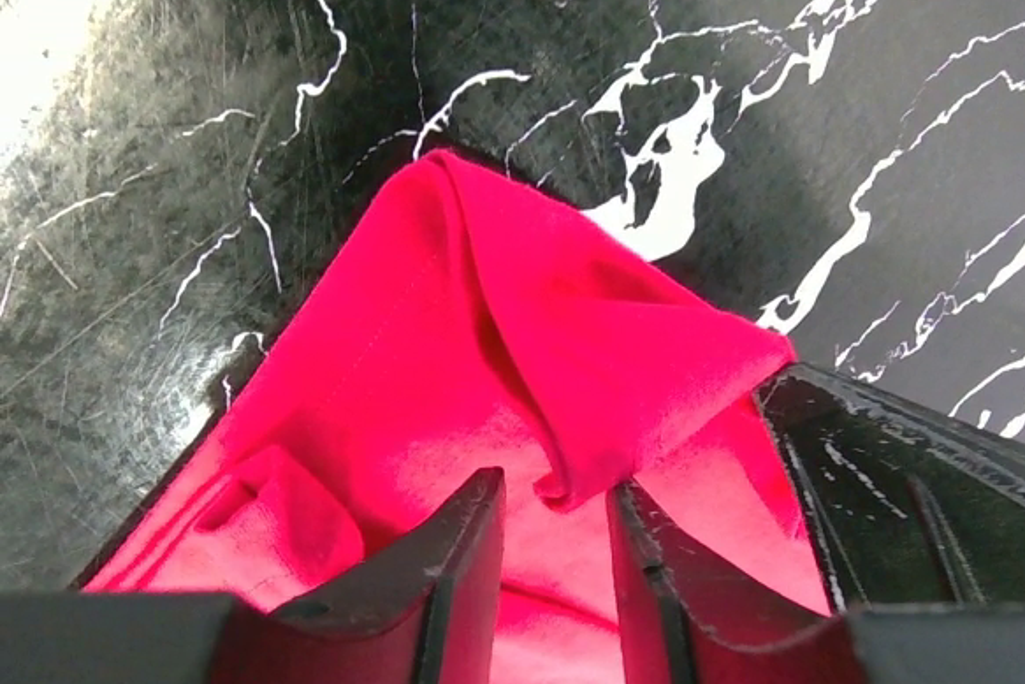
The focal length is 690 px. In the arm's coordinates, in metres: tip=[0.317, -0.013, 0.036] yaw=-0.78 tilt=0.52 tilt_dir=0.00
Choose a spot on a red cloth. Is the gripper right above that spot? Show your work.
Red cloth: pixel (479, 329)
Where the gripper would land: (521, 441)
Offset right in the image ≈ -0.011 m
Offset up in the image ≈ 0.035 m
Image right, in the arm's axes = (cos(yaw), sin(yaw)) = (cos(-0.78), sin(-0.78)) = (0.711, -0.703)
Image up, in the arm's axes = (-sin(yaw), cos(yaw)) = (0.703, 0.711)
Move = offset right × image right + offset up × image up = -0.011 × (0.711, -0.703) + 0.035 × (0.703, 0.711) = (0.017, 0.033) m
New position = tip + move = (0.317, -0.013) + (0.017, 0.033) = (0.334, 0.020) m
Length of the move = √(0.017² + 0.033²) = 0.037 m
Lined up (within 0.02 m)? 0.037 ≥ 0.02, so no
